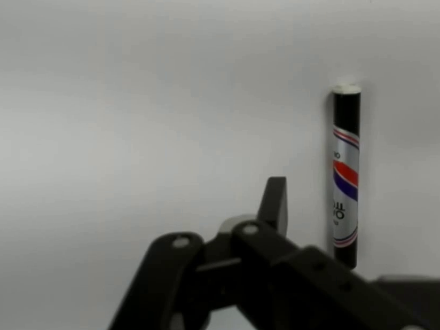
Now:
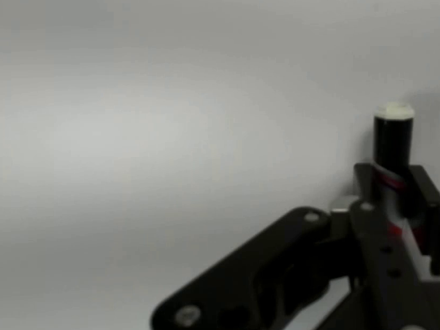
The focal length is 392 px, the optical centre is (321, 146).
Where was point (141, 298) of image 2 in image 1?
[66, 238]
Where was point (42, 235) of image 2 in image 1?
out of view
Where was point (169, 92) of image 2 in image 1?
[100, 65]
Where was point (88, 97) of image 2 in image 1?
[23, 62]
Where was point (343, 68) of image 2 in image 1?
[248, 60]
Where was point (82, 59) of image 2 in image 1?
[18, 27]
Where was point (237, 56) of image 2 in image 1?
[162, 42]
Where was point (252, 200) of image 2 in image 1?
[170, 158]
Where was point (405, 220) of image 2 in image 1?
moved
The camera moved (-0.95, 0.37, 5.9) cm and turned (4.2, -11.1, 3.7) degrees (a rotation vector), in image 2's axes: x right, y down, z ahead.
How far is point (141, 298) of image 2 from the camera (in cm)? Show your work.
Same point in image 1: (66, 238)
Lens distortion: small
Without the rotation = (66, 238) rotated by (-4.2, 11.1, -3.7) degrees = (166, 271)
Disparity in y = 271 - 298 = -27 px
Pixels from centre = 271 - 146 = 125 px
Depth = (focal length * move down - pixels from centre * move ahead) / disparity = (392 * 0.37 - 125 * 5.9) / (-27) = (145.04 - 737.5) / (-27) = -592.46 / (-27) = 21.9 cm
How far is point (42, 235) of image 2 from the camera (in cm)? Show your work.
Same point in image 1: out of view, so can't triangulate
Depth by eye: about 22.4 cm
